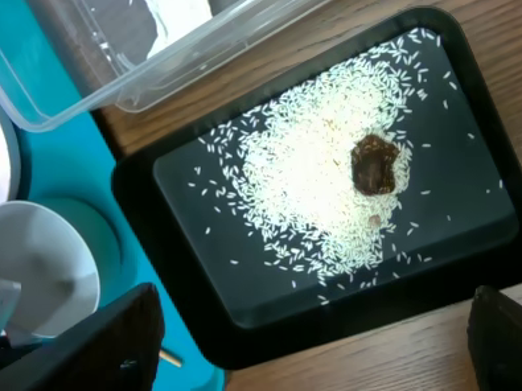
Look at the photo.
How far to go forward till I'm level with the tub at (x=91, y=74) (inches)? 10.4
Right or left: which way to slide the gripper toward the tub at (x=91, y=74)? left
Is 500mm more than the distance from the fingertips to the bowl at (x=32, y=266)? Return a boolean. true
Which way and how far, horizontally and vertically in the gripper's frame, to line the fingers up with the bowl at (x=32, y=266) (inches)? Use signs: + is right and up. (-10.0, -7.2)
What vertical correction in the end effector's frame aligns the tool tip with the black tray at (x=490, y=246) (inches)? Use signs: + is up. -4.8
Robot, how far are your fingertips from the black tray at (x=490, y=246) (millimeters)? 258
